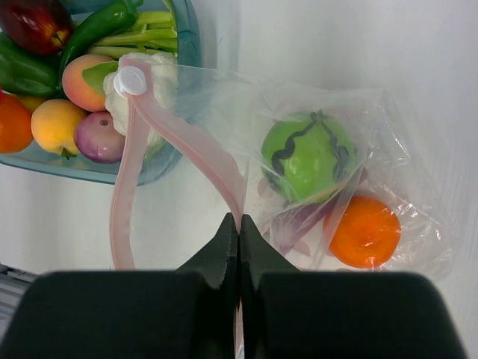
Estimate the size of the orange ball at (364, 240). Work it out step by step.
True span ≈ 7.1 cm
Edge pixels: (352, 265), (383, 203)
Apparent span = √((383 − 352)² + (265 − 203)²) = 69 px
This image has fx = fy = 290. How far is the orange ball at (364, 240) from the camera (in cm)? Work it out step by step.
Distance = focal length × true span ÷ apparent span = 290 × 7.1 ÷ 69 = 29.8 cm
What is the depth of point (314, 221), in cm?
31.9
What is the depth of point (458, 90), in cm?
29.7
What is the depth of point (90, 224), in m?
0.487
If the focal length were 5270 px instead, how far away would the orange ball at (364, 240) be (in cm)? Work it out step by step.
Distance = focal length × true span ÷ apparent span = 5270 × 7.1 ÷ 69 = 542.3 cm
